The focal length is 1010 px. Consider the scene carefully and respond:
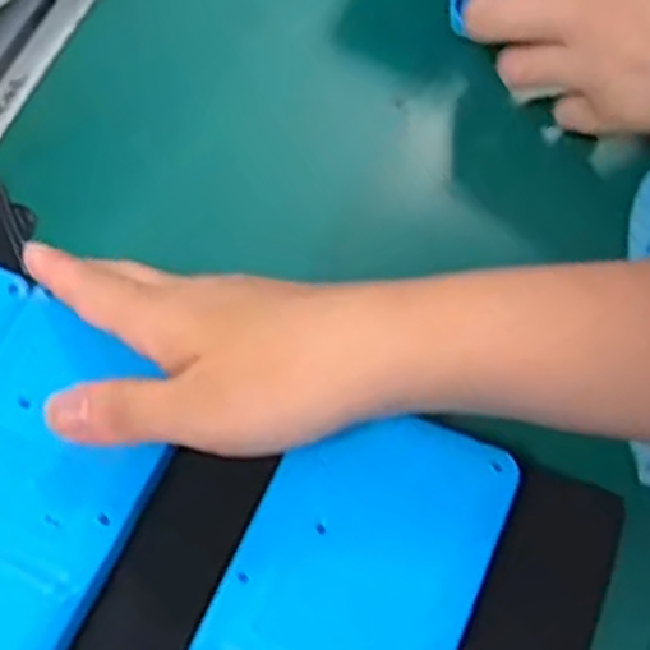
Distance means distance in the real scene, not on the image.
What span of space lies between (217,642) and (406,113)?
0.23 m

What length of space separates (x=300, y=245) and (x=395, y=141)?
62 mm

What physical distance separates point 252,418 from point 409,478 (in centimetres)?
5.7

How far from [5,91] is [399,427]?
0.24 m

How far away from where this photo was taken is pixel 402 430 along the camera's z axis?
31.9 cm

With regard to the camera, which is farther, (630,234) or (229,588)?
(630,234)

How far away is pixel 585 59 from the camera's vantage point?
1.164 ft

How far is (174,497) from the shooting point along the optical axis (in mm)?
320

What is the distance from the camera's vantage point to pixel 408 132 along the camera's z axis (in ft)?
1.36

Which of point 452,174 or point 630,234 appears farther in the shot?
point 452,174

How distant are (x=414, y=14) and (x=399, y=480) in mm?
225

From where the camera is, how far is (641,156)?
1.271 ft

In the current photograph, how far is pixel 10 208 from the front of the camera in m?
0.40

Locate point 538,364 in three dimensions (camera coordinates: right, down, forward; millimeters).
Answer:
(58, 11, 279)

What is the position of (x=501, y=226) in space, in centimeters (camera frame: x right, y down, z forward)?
(6.6, -3.7, 38.3)

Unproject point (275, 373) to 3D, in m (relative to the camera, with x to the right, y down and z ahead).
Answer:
(-0.014, 0.014, 0.287)

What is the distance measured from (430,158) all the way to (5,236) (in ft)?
0.57

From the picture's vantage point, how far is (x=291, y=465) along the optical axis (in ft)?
1.04

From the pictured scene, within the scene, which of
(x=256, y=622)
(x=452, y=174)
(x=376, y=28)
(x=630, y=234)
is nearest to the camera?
(x=256, y=622)

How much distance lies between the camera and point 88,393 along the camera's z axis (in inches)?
12.07

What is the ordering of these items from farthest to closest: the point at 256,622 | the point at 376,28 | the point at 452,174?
the point at 376,28 → the point at 452,174 → the point at 256,622

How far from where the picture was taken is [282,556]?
0.30m
